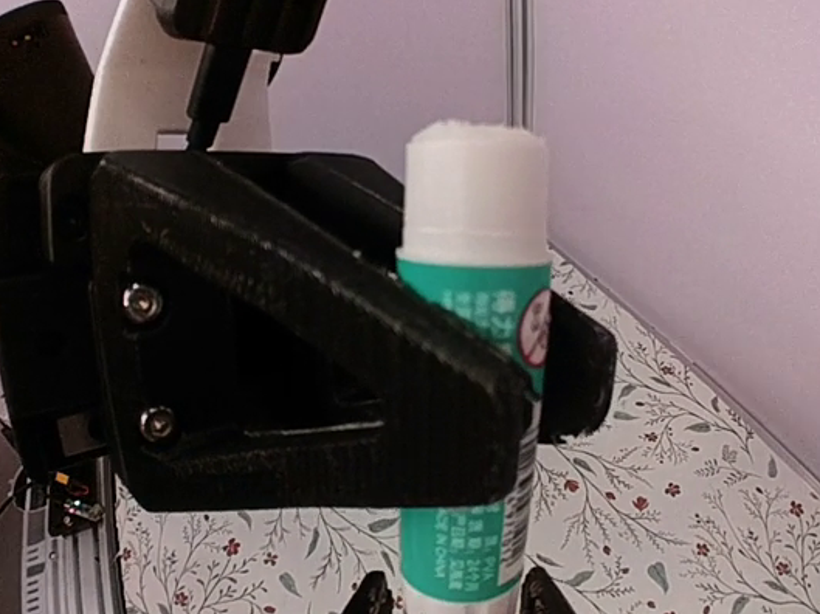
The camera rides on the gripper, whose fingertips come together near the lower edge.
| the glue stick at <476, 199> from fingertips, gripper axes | 0.1 inches right; 2.9 inches up; 0.2 inches back |
